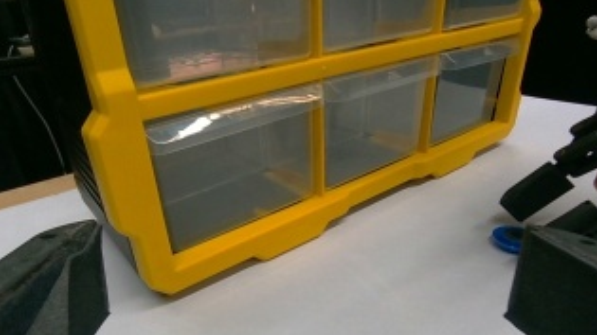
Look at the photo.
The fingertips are 4 in off the tabletop.
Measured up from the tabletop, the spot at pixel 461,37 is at 5 in.
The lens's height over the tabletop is 6 in.
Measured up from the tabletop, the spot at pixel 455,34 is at 5 in.
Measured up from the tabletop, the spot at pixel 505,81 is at 3 in.
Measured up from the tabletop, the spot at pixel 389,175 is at 1 in.
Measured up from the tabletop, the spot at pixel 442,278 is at 0 in.
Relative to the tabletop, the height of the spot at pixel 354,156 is 2 in.
